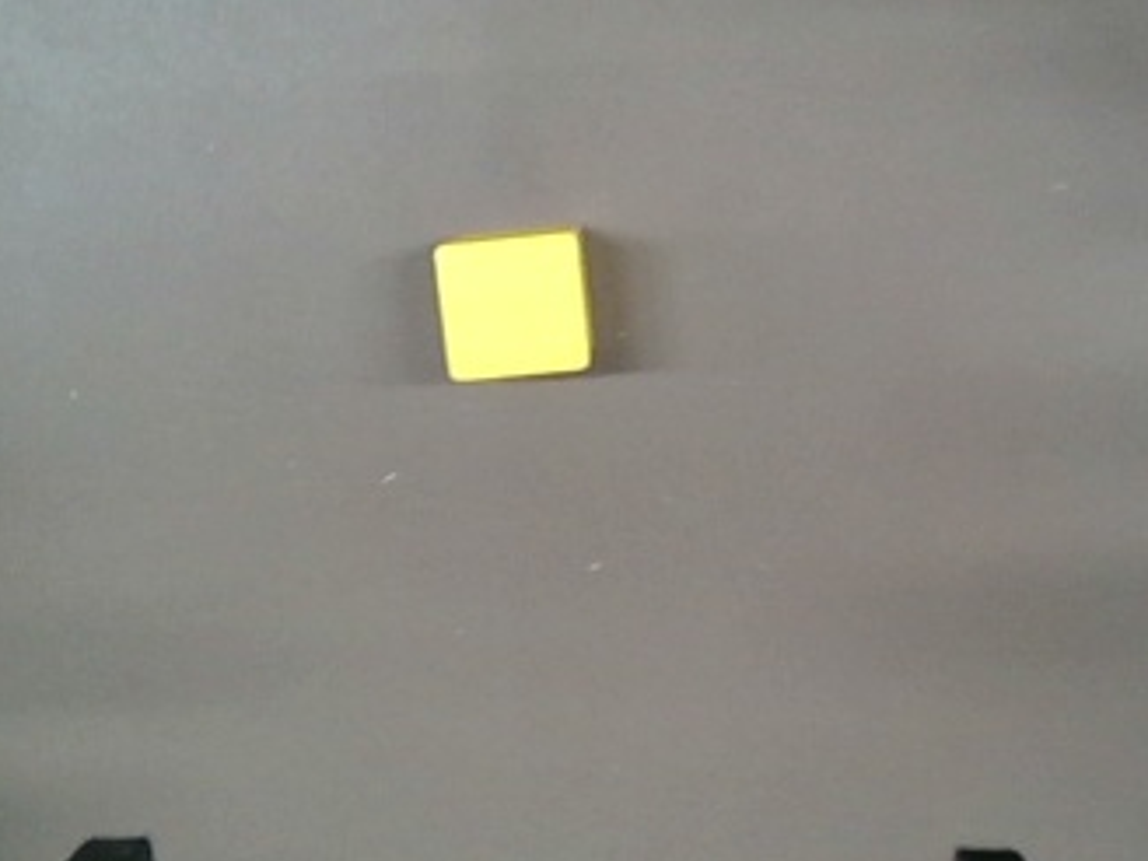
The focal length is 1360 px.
Please work out how wide the small bright yellow cube is.
(a) 2.7cm (b) 1.4cm (c) 5.3cm
=> c
How far does the camera sit from the small bright yellow cube?
(a) 88.5cm (b) 48.3cm
=> b
